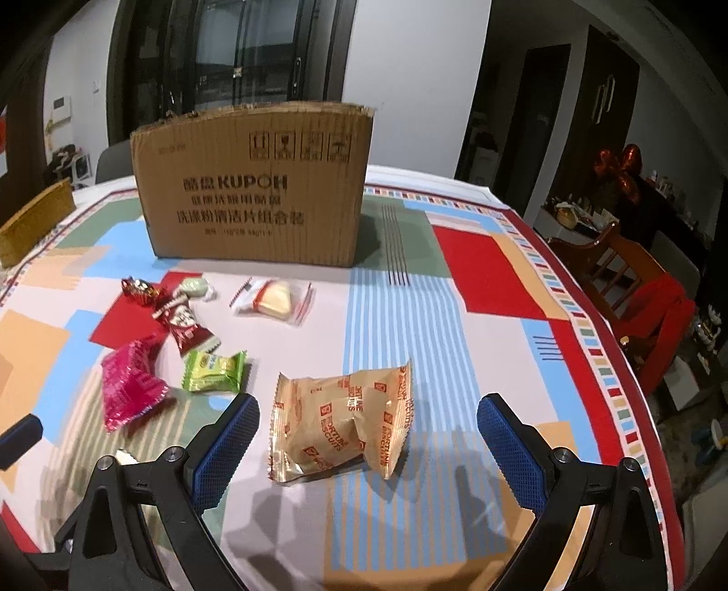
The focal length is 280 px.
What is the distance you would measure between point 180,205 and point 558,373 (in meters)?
0.38

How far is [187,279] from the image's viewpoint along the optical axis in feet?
0.71

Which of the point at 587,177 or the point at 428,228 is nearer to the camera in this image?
the point at 428,228

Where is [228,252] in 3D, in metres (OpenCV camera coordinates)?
(-0.140, -0.060, 0.251)

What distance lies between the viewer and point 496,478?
0.14m

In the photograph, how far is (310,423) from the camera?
12.8 cm

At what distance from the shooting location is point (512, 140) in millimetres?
2448

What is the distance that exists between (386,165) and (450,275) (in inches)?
44.48

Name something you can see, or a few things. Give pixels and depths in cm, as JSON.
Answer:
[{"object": "tan biscuit pack", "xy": [341, 425], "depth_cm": 12.1}]

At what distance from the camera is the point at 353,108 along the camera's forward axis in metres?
0.27

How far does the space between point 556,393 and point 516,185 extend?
299.2 centimetres

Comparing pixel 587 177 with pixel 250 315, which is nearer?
pixel 250 315

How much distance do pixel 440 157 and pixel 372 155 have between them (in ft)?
1.05

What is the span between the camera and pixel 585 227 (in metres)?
1.62

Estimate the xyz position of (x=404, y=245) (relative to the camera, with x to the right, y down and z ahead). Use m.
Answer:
(0.042, -0.080, 0.322)

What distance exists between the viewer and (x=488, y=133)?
267.5 centimetres

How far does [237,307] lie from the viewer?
206 millimetres
